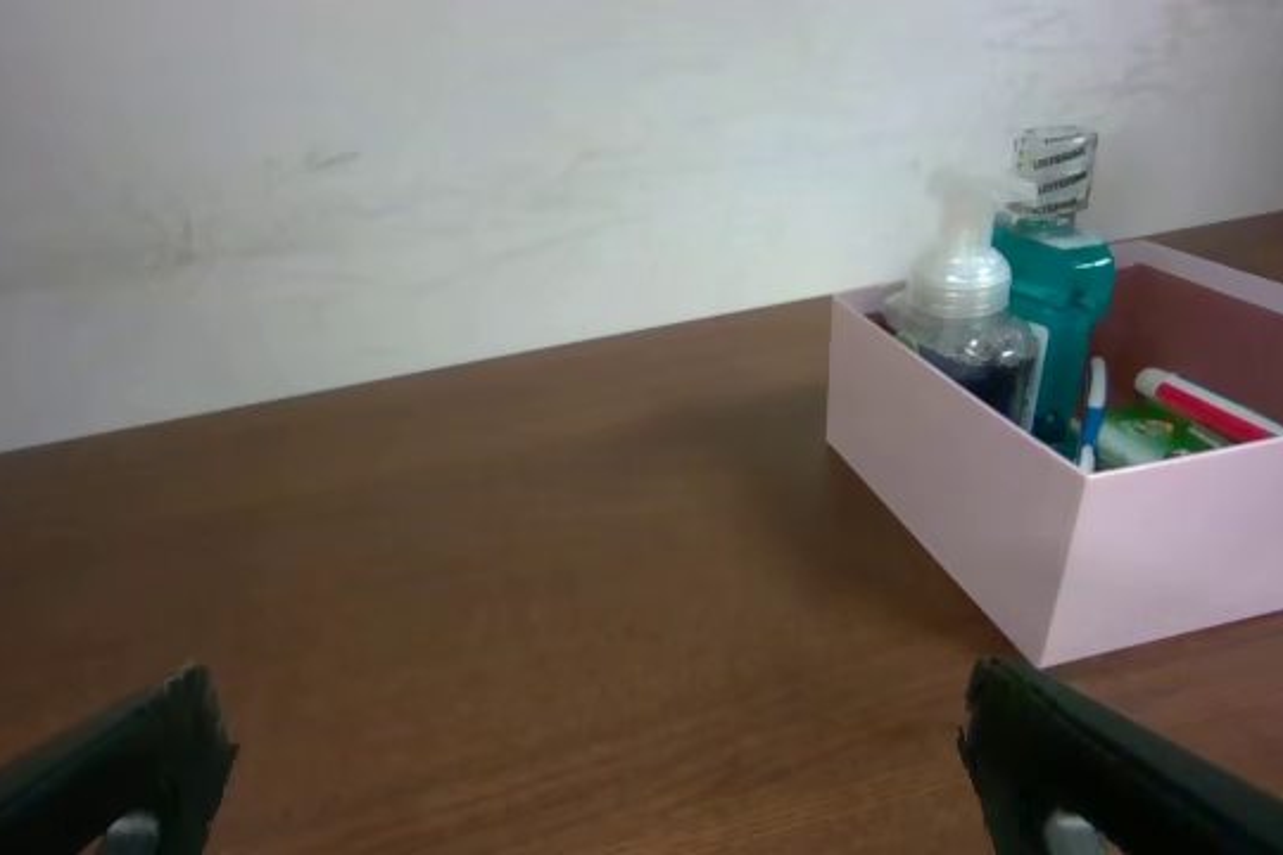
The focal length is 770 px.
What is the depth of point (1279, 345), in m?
0.384
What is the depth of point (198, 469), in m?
0.521
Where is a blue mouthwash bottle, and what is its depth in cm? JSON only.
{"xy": [1058, 257], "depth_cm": 33.7}
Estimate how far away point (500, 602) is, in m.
0.369
